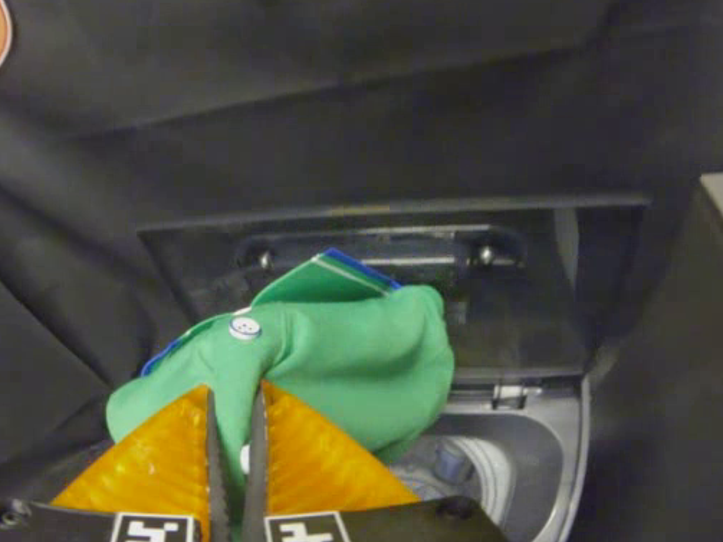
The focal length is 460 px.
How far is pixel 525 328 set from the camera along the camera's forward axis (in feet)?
1.175

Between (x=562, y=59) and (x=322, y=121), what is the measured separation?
34.6cm

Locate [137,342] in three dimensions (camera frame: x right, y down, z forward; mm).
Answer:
(-570, 234, 1102)

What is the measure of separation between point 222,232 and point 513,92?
445 millimetres

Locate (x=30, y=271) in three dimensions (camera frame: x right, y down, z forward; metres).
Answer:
(-0.691, 0.024, 0.805)

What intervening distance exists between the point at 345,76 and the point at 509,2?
0.243 meters

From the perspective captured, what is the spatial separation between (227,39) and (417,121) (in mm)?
275

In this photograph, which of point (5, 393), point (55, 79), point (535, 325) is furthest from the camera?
point (5, 393)

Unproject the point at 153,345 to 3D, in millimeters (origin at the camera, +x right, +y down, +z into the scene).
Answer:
(-553, 251, 1166)

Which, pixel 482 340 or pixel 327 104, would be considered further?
pixel 327 104

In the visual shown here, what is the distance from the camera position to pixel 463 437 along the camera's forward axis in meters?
0.434

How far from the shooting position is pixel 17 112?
21.34 inches

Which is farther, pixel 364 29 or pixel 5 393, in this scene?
pixel 5 393

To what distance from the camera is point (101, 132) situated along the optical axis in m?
0.591

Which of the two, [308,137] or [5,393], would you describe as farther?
[5,393]

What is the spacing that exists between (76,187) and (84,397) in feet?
2.461

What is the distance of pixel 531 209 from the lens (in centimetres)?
28.8

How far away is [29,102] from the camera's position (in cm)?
53.1

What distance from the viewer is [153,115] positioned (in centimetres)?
57.3

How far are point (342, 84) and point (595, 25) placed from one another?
363mm

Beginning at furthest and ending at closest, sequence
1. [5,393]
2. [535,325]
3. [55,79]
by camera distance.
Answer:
[5,393] → [55,79] → [535,325]

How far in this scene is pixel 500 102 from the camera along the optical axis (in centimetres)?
55.8

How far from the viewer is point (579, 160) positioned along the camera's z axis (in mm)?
617
